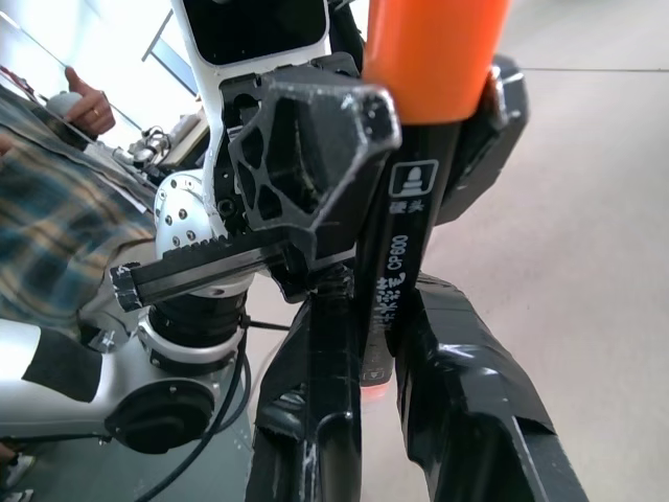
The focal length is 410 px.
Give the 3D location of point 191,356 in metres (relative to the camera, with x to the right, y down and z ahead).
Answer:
(-0.083, 0.064, 0.251)

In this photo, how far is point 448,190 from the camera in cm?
6.2

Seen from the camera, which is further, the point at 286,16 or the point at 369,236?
the point at 286,16

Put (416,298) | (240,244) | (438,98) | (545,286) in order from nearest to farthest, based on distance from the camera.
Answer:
(438,98) < (416,298) < (240,244) < (545,286)

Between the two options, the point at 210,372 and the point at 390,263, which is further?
the point at 210,372

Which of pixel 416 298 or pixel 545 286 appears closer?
pixel 416 298

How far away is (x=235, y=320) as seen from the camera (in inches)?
10.09

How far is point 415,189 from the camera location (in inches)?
2.27

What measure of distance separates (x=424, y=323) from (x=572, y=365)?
155 millimetres

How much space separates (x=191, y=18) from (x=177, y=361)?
0.647 ft

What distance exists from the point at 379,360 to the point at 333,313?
18 millimetres

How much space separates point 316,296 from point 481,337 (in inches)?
1.15

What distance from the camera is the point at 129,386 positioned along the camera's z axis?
0.26 metres

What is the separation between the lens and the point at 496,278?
24.0cm

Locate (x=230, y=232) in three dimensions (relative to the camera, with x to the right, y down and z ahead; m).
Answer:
(-0.029, -0.005, 0.122)

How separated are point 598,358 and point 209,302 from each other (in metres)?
0.20

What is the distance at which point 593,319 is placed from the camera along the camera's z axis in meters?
0.19

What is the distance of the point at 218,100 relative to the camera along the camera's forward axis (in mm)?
123

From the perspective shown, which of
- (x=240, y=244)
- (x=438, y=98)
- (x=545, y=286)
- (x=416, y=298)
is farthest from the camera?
(x=545, y=286)

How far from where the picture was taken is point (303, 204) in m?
0.07

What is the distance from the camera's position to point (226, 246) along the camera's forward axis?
10.3 cm

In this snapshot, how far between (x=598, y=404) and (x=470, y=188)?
157 millimetres

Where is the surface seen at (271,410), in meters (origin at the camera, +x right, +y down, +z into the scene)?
(-0.008, 0.023, 0.059)
